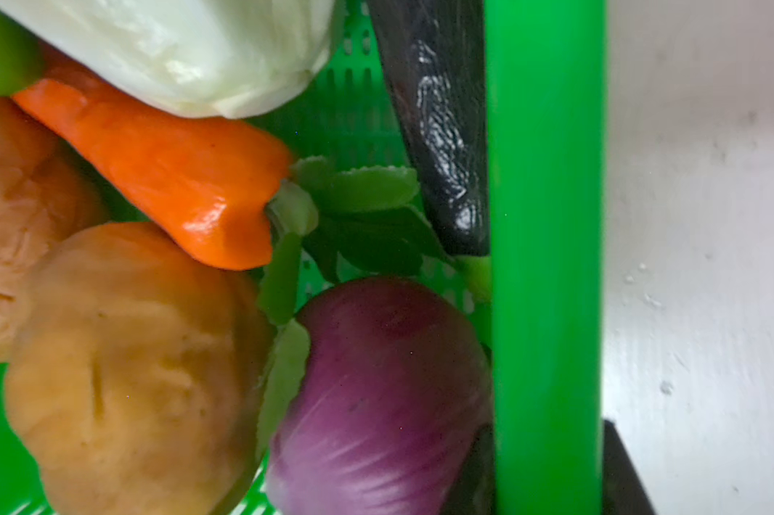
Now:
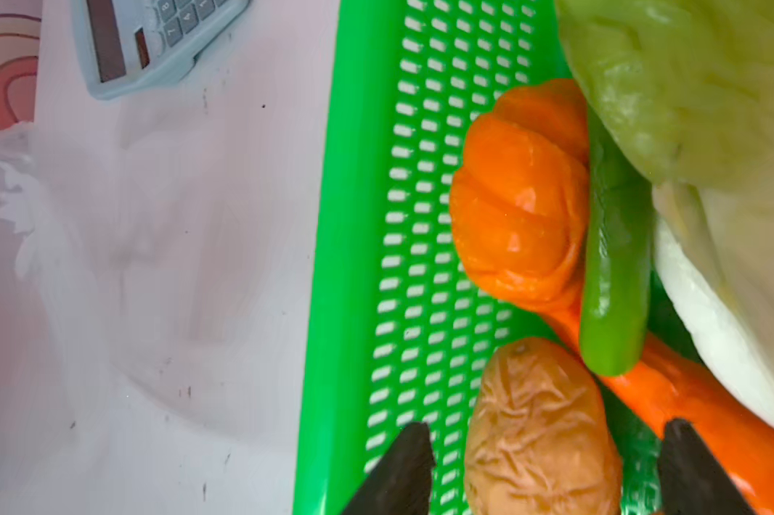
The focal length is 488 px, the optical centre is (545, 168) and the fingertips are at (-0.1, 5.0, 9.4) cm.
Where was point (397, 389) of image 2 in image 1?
out of view
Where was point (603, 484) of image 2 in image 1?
[10, 214]
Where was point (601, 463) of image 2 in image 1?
[0, 192]
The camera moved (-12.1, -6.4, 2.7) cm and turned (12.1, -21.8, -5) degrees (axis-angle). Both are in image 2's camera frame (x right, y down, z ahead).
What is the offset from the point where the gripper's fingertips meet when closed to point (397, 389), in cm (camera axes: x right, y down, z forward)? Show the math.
Same point in image 1: out of view, so can't triangulate
Estimated depth ≈ 17.6 cm
Right of the camera ≈ -5.3 cm
Down from the camera ≈ 7.5 cm
Offset = (right, down, depth) - fingertips = (-5.3, 7.5, 17.6) - (-0.1, 5.0, 9.4) = (-5.2, 2.5, 8.2) cm
Is that point where the fingertips would close? no
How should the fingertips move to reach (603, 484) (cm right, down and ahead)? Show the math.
Same point in image 1: (10, 214)
Lens distortion: small
Without the rotation = (10, 214) rotated by (-12.1, 21.8, 5) degrees = (295, 267)
Shift in x = 295 - 603 = -308 px
Pixels from centre = 295 - 545 = -250 px
Depth = (focal length * move right - pixels from centre * move ahead) / shift = (488 * (-12.1) - (-250) * 2.7) / (-308) = (-5904.8 - (-675)) / (-308) = -5229.8 / (-308) = 17.0 cm
Right of the camera ≈ 2.0 cm
Down from the camera ≈ 10.4 cm
Offset = (right, down, depth) - fingertips = (2.0, 10.4, 17.0) - (-0.1, 5.0, 9.4) = (2.1, 5.4, 7.6) cm
Is that point where the fingertips would close? no
